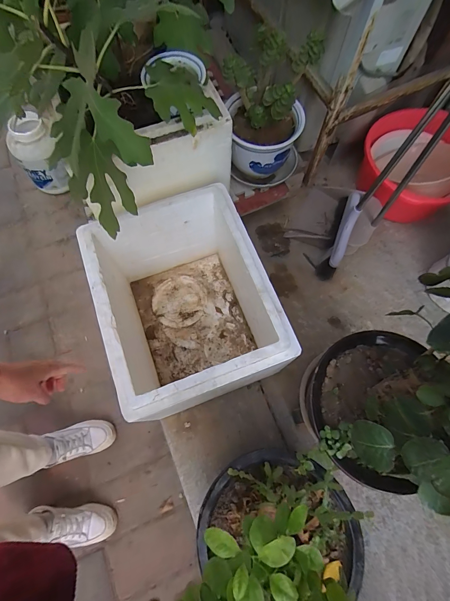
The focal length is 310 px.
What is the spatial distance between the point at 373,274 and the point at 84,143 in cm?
92.4

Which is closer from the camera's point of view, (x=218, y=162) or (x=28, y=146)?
(x=218, y=162)

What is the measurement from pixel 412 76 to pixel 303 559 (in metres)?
1.301

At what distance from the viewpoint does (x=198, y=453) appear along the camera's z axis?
0.863 metres

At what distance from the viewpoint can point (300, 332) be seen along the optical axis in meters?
0.983

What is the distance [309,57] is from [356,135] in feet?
1.396

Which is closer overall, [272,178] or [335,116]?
[335,116]

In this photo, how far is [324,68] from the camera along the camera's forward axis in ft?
2.892

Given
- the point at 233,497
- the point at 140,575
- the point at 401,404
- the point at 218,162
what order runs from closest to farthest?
the point at 401,404 → the point at 233,497 → the point at 218,162 → the point at 140,575

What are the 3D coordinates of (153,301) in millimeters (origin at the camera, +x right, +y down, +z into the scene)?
(-223, 4, 977)

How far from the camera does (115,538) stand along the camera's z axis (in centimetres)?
91.1

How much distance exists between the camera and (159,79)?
0.559 m

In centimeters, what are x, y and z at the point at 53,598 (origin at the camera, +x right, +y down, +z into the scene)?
(-19.9, 34.5, 36.5)

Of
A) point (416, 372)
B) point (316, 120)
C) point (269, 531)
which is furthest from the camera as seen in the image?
point (316, 120)

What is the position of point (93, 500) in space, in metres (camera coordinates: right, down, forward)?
(-0.393, 0.597, 0.941)

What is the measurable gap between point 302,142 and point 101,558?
147.9cm

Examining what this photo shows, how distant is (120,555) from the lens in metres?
0.900

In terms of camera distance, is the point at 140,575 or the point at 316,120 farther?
the point at 316,120

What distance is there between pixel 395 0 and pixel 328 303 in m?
0.792

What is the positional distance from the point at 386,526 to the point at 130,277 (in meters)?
0.979

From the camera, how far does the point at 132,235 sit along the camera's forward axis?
0.789m

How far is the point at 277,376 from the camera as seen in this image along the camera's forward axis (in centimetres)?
94.0

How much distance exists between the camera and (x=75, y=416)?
3.342 ft
